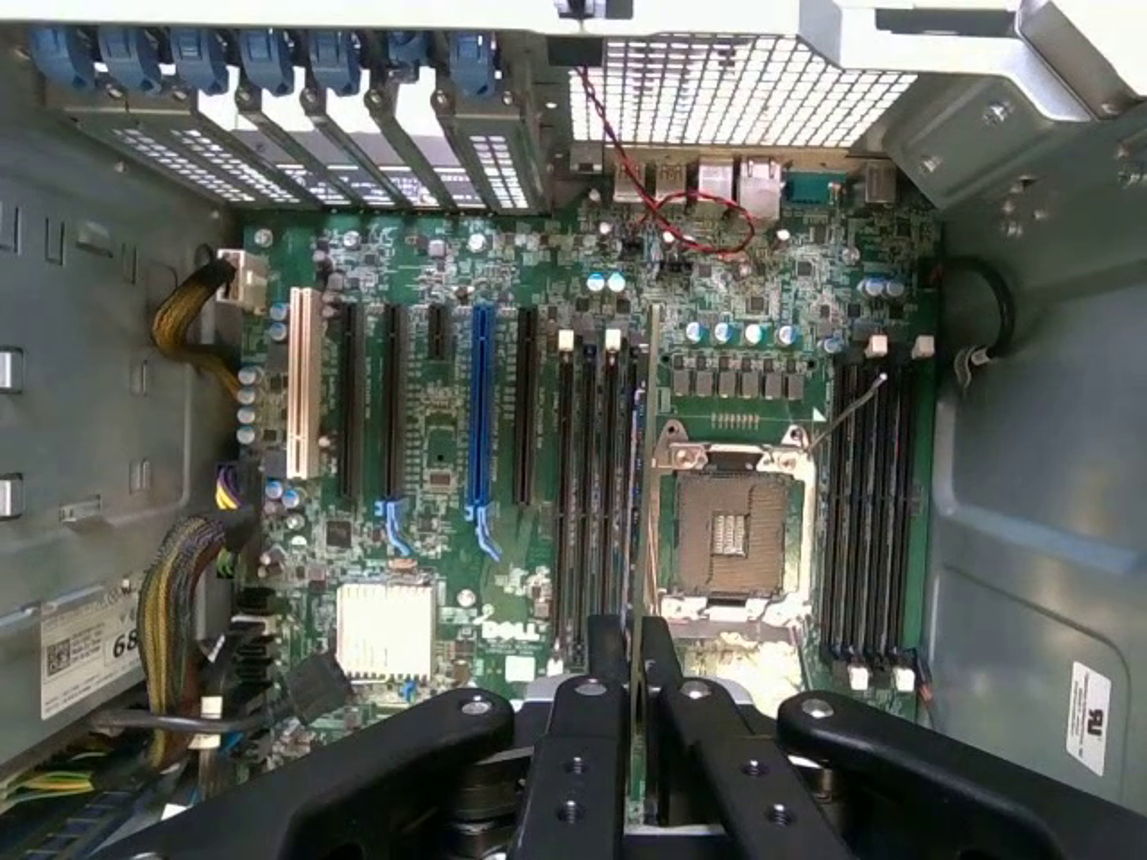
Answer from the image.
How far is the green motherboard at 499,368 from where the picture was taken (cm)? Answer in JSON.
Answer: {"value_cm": 32.8}
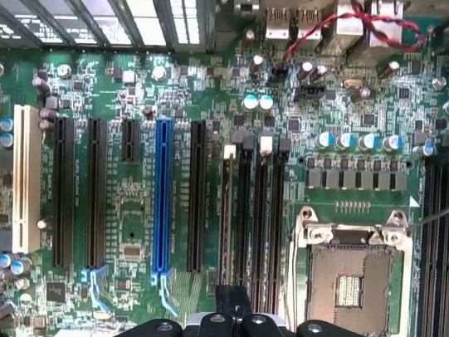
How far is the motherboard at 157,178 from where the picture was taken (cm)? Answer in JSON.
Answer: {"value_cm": 19.3}
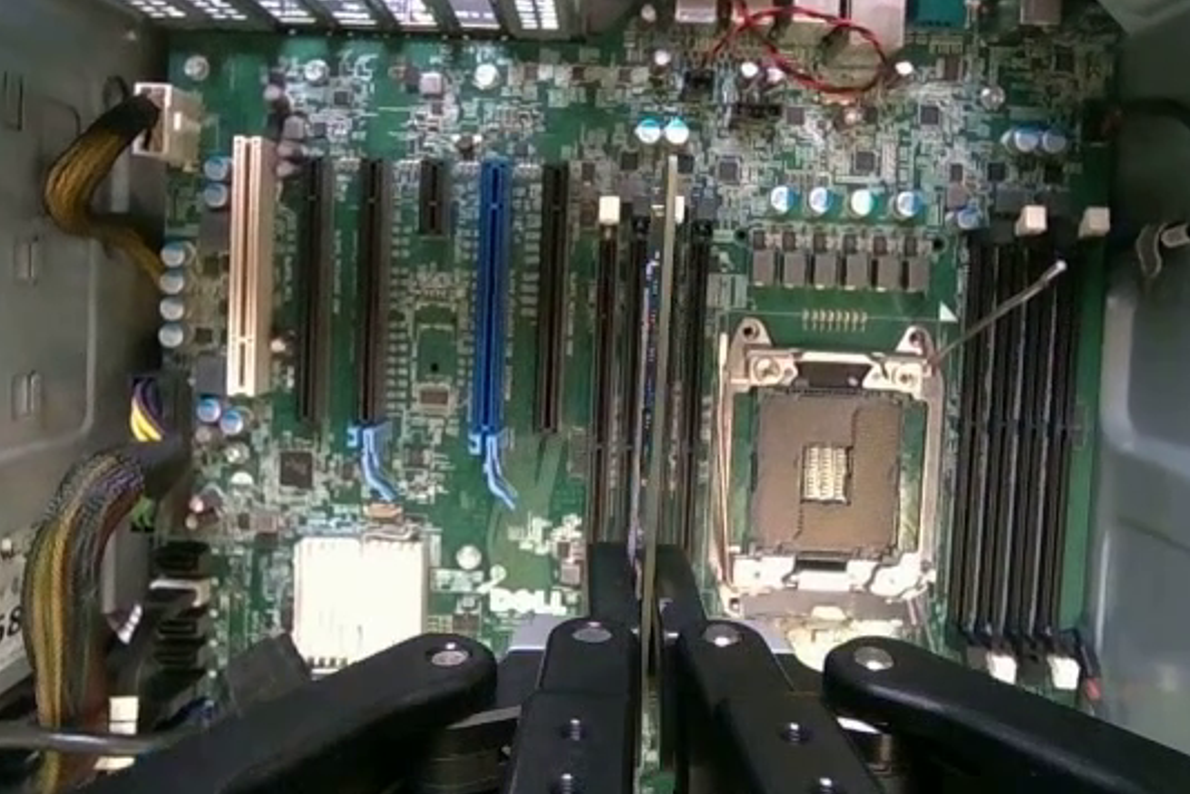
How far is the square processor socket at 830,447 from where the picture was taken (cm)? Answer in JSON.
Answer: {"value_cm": 29.8}
